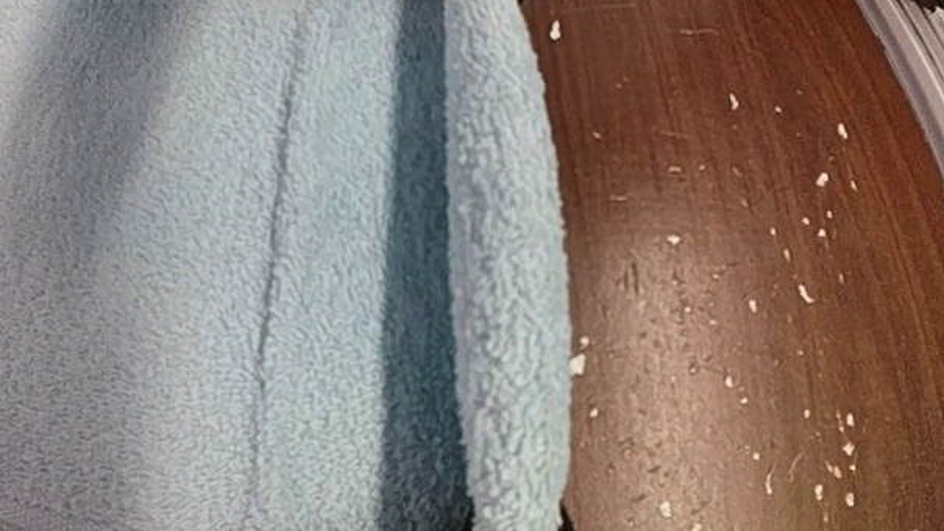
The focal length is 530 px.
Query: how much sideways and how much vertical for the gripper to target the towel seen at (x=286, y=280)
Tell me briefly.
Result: 1.8 inches to the left and 1.6 inches up.
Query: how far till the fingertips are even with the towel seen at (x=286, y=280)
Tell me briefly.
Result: 0.9 inches or so.
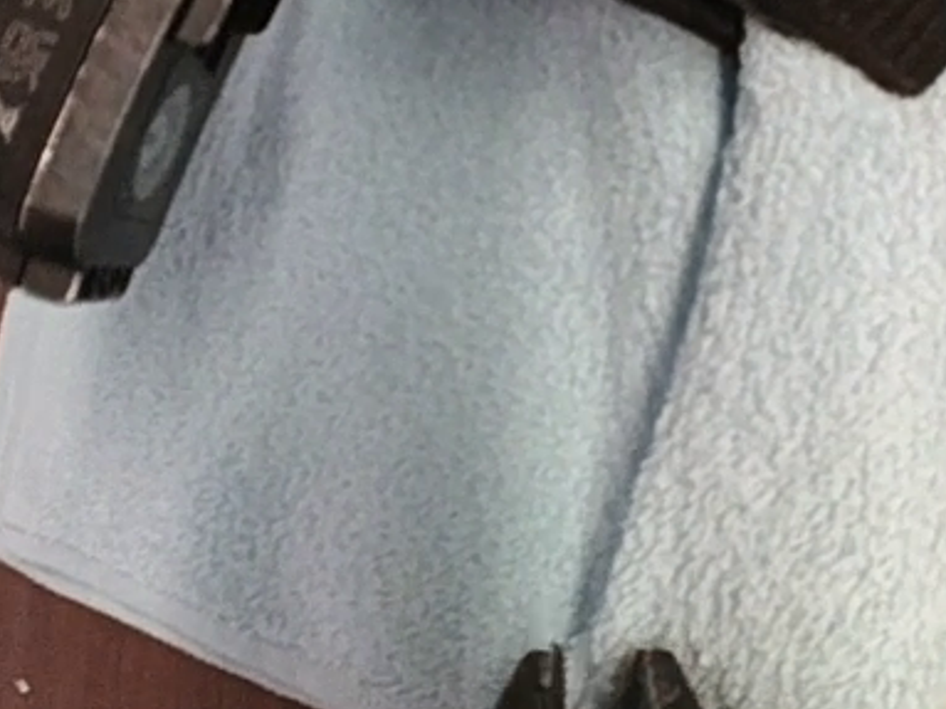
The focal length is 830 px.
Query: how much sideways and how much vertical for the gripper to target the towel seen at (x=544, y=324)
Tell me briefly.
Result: 0.3 inches to the left and 1.0 inches up.
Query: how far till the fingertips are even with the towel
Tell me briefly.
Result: 1.9 inches or so.
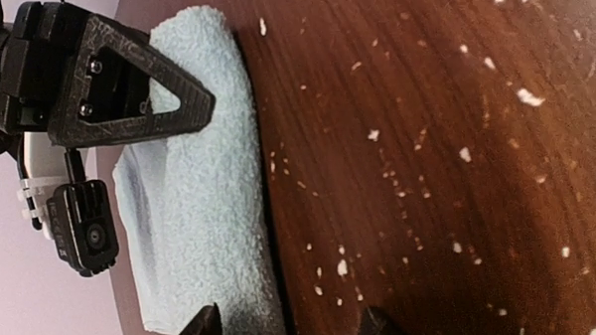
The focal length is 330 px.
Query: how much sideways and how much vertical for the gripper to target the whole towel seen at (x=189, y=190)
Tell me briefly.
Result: 1.7 inches to the left and 0.6 inches up.
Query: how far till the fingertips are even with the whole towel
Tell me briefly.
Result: 2.1 inches or so.
